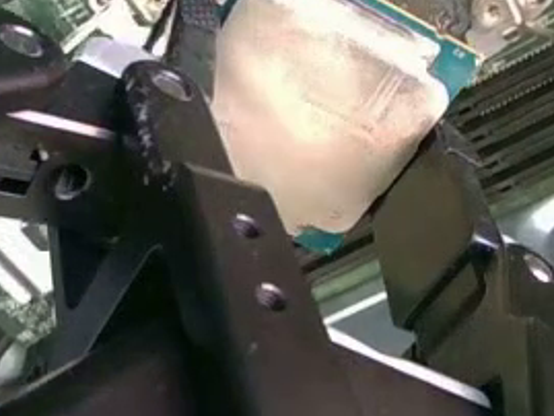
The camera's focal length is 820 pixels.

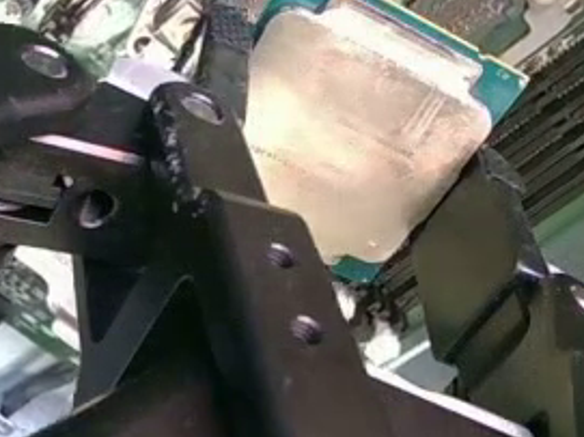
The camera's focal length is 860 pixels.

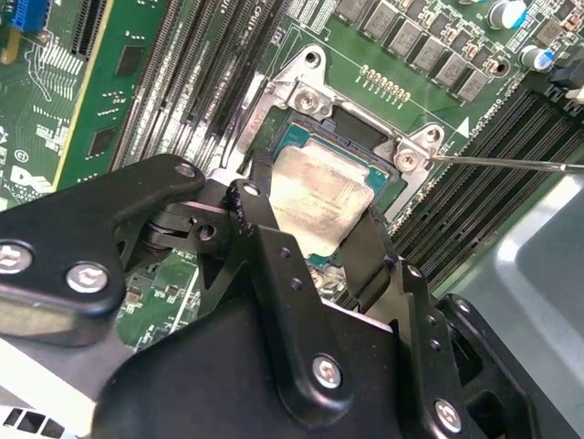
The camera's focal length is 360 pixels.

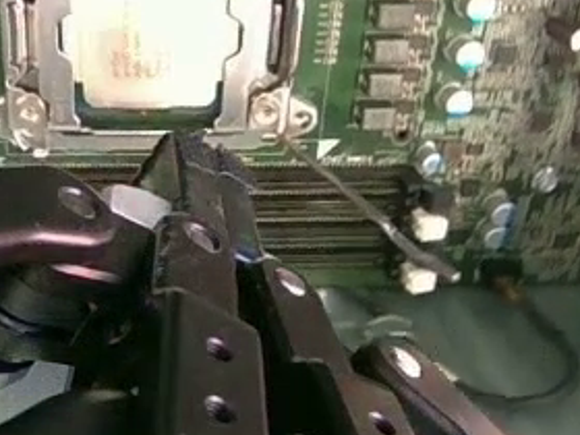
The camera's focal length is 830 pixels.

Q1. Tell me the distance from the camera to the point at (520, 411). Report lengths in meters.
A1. Estimated at 0.25 m.

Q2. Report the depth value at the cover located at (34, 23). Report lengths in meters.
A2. Approximately 0.22 m.

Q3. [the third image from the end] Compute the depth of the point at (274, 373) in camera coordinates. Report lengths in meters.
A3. Roughly 0.07 m.

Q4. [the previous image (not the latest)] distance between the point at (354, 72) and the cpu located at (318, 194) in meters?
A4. Around 0.05 m, point to point.

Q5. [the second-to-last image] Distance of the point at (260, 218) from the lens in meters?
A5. It's about 0.10 m away.

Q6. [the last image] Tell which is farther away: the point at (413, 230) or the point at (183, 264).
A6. The point at (413, 230), I'd say.

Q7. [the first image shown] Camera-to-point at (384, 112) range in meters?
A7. About 0.14 m from the camera.

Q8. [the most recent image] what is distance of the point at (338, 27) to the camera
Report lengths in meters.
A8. It's 0.24 m away.

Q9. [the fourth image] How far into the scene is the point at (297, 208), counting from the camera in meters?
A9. Maybe 0.27 m.

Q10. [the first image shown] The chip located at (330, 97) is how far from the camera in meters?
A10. Depth: 0.14 m.

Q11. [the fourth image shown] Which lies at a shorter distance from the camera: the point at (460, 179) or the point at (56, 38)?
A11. The point at (56, 38).

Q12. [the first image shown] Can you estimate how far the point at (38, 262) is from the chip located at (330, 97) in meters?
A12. Approximately 0.14 m.

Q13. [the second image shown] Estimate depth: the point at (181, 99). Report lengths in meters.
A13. 0.11 m, roughly.

